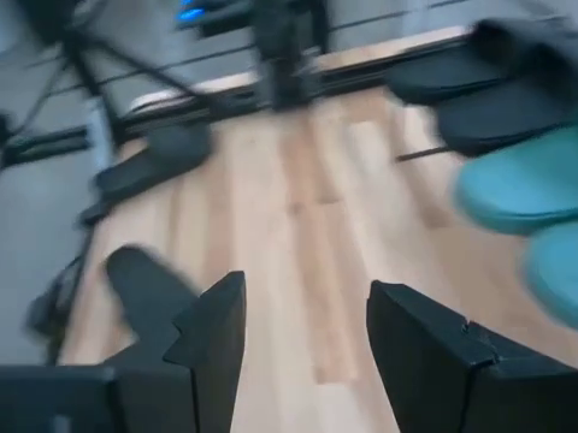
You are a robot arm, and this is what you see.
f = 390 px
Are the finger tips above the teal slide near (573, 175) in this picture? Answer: no
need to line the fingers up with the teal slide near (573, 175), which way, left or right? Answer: right
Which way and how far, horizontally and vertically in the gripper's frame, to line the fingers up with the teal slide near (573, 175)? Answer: right 23.9 centimetres, then down 2.3 centimetres
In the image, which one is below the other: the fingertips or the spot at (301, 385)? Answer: the spot at (301, 385)
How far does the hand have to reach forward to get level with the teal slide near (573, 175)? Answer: 21.4 centimetres
